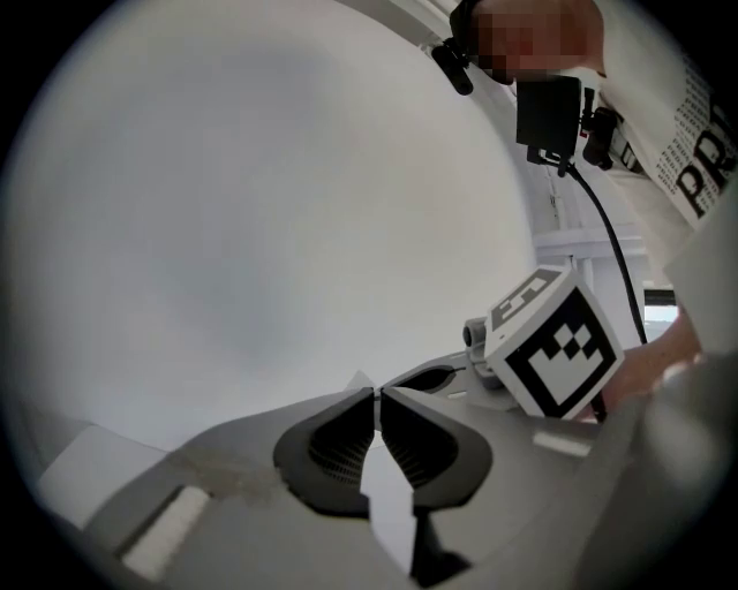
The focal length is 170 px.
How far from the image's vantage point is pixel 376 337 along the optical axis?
318 mm

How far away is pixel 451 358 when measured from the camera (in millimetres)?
148

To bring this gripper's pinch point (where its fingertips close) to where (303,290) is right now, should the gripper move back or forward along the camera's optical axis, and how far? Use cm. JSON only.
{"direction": "forward", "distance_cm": 13.8}

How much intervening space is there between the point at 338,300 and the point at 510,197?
54.02 inches

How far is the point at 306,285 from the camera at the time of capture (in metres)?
0.250

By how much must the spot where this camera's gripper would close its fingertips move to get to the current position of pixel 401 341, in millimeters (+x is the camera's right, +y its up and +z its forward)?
(53, -41, 242)

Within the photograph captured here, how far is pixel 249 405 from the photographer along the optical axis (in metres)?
0.196

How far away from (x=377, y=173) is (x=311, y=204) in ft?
0.566

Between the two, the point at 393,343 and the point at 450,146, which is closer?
the point at 393,343

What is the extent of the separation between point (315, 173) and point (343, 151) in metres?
0.088

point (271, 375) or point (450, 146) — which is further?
point (450, 146)

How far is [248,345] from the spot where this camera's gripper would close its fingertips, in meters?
0.199

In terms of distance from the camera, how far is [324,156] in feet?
0.852

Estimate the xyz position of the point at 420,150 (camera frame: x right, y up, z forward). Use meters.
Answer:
(0.138, 0.423, 0.406)

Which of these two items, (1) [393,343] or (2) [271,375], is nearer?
(2) [271,375]

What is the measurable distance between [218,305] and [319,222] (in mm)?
191

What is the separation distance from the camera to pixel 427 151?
424mm

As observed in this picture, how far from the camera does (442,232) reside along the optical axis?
43.9cm

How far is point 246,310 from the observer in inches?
8.01

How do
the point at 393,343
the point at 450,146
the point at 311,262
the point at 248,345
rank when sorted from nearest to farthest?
1. the point at 248,345
2. the point at 311,262
3. the point at 393,343
4. the point at 450,146

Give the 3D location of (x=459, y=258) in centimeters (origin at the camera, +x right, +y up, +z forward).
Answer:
(26.2, 11.4, 48.5)

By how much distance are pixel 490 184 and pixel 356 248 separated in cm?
92.6

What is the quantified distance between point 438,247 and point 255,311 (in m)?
0.423

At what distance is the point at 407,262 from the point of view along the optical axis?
36.4cm

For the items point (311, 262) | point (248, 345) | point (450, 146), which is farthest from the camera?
point (450, 146)

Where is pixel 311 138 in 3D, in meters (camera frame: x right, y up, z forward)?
(-0.110, 0.289, 0.244)

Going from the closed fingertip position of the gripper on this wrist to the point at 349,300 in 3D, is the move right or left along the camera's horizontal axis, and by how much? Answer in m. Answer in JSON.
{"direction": "left", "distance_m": 0.045}
